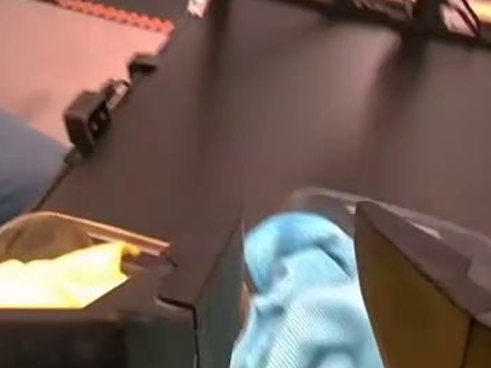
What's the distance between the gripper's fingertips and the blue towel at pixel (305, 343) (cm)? 17.3 cm
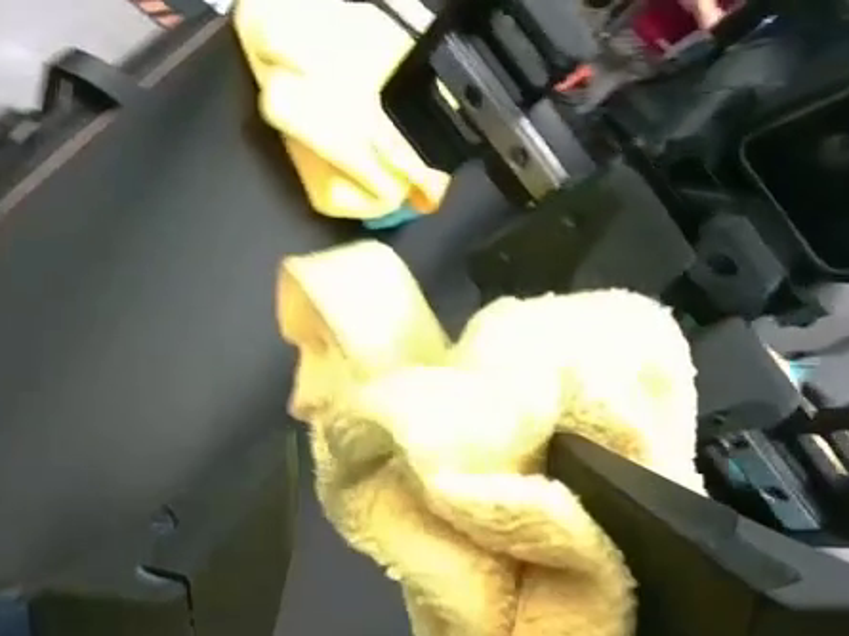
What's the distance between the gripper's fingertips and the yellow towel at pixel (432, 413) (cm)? 1.8 cm
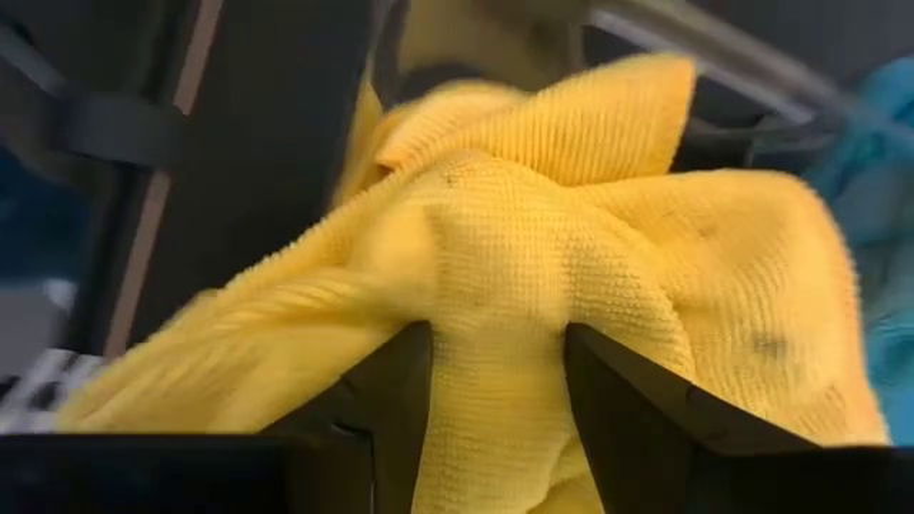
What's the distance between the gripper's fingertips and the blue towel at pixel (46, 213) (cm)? 18.9 cm
